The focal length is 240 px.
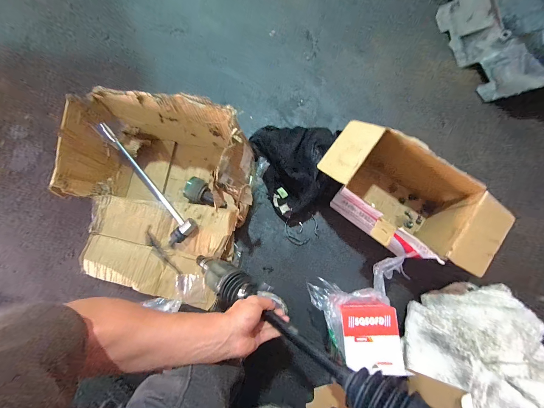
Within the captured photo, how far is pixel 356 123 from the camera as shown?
24.56 inches

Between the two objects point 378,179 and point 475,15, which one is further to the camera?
point 475,15

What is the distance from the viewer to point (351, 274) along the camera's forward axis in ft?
2.310

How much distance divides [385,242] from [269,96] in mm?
644

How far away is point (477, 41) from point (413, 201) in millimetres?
666

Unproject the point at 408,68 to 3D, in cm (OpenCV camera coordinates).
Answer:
(51.8, -51.3, 89.1)

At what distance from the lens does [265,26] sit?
0.940 m

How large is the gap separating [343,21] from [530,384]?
1207 mm

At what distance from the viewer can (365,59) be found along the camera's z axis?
89.0 centimetres

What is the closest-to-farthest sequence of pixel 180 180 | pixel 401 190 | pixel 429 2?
pixel 401 190
pixel 180 180
pixel 429 2

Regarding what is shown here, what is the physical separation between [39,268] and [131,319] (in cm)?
77.2

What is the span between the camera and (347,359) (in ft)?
1.543

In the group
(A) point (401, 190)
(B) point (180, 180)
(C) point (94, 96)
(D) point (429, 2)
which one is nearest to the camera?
(C) point (94, 96)

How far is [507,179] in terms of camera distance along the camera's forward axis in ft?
2.619

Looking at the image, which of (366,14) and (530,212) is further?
(366,14)

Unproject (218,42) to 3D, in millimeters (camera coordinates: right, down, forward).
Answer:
(-213, -646, 941)

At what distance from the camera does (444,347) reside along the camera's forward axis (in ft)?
1.815

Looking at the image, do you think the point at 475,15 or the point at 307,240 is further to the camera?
the point at 475,15

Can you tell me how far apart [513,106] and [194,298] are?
121.3cm

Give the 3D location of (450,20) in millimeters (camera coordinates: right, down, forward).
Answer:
(678, -696, 895)

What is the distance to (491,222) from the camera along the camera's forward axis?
0.534 meters

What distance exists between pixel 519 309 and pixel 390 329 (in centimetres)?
34.5

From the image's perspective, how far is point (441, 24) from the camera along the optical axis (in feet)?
2.963
